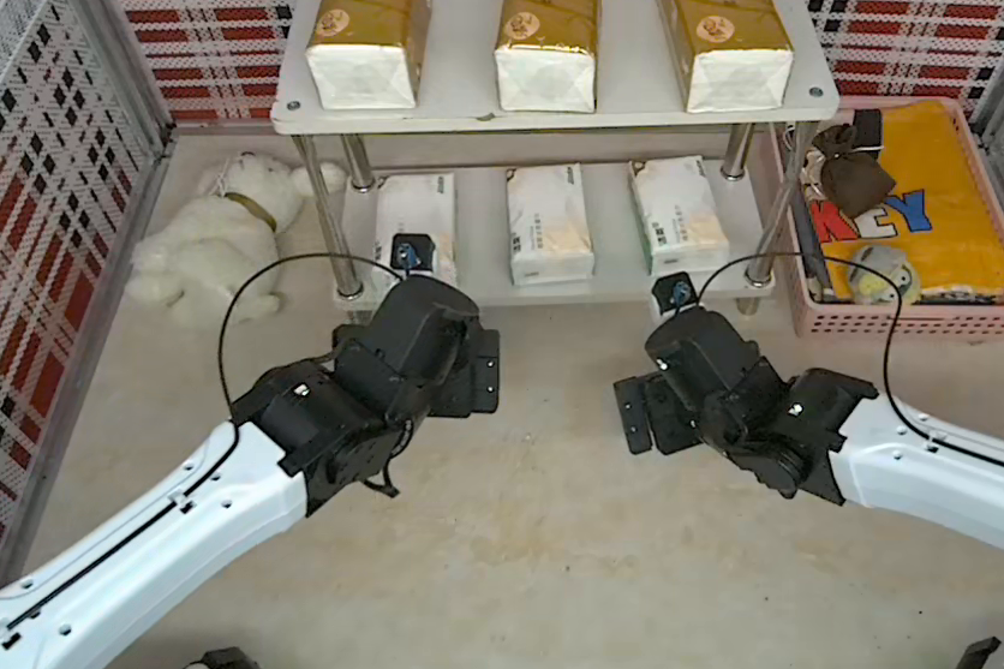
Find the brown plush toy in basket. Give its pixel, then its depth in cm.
(854, 180), 104.4 cm
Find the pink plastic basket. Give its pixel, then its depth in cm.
(895, 228), 102.3 cm
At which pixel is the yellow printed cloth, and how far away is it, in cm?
(938, 210), 103.4 cm
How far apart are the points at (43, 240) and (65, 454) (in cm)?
24.3
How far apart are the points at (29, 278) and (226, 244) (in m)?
0.219
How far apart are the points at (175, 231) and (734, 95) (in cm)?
63.5
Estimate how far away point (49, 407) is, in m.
1.017
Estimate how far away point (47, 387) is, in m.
1.031
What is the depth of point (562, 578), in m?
0.853
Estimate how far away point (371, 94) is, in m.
0.747
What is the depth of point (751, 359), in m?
0.652
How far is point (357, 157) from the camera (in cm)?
104.7
